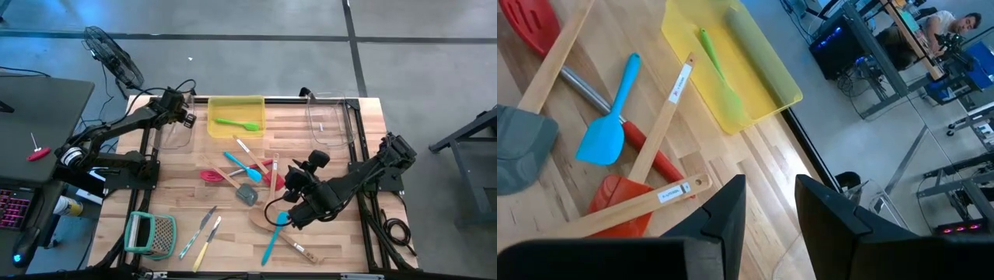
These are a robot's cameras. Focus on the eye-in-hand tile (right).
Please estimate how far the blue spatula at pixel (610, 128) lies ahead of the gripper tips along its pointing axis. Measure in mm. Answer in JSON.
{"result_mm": 177}
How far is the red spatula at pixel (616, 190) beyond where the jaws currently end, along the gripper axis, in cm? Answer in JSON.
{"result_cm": 14.3}
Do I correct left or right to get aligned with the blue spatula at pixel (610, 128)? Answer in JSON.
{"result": "left"}
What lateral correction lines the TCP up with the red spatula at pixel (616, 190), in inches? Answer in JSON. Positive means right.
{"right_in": -6.3}
